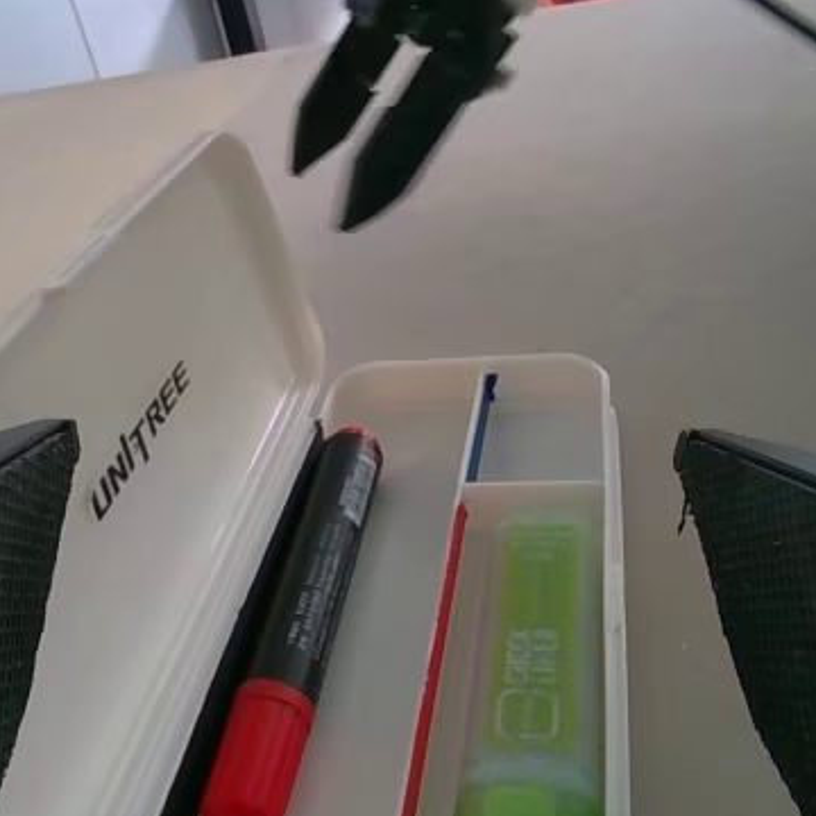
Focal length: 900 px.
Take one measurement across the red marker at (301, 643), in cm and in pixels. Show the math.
Actual size ~ 1.6 cm
Endpoints: (261, 632), (330, 652)
Apparent size = sqrt((330 - 261)**2 + (652 - 632)**2) = 72 px
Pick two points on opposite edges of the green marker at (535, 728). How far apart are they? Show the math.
Actual size ~ 2.5 cm
Endpoints: (470, 726), (600, 730)
Apparent size = sqrt((600 - 470)**2 + (730 - 726)**2) = 130 px
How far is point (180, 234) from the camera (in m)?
0.223
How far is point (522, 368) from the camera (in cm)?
27.5
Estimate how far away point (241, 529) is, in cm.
22.8
